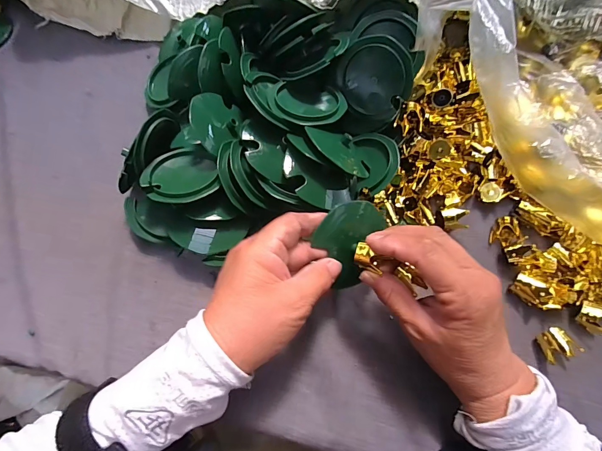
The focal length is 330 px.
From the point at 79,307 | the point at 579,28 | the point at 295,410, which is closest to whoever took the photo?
the point at 295,410

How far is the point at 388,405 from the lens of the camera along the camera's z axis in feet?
0.904

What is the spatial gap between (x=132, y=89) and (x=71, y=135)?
0.092 metres

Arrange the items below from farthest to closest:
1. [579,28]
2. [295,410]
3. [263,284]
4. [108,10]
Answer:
[108,10] → [579,28] → [295,410] → [263,284]

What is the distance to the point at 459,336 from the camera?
0.211 metres

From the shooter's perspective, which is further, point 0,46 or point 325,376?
point 0,46

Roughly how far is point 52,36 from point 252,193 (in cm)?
38.5

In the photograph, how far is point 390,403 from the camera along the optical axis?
0.276 meters

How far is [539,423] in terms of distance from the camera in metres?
0.210

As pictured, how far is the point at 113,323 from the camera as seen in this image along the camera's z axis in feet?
0.986

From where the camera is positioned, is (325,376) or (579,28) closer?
(325,376)

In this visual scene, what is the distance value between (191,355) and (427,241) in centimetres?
16.6

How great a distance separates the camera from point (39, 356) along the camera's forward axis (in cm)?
28.9

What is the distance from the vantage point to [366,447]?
264mm

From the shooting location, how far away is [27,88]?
16.32 inches

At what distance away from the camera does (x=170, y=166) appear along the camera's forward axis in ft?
1.044

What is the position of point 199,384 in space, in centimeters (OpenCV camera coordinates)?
(-6.0, 9.4, 19.6)

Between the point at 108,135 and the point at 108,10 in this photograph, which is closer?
the point at 108,135

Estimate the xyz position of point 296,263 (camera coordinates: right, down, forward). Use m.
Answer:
(-0.003, 0.029, 0.249)

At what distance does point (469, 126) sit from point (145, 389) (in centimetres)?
36.5

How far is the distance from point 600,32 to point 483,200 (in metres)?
0.214

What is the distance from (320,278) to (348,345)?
9.3cm

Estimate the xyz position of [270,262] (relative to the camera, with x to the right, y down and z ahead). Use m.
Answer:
(-0.020, 0.025, 0.221)
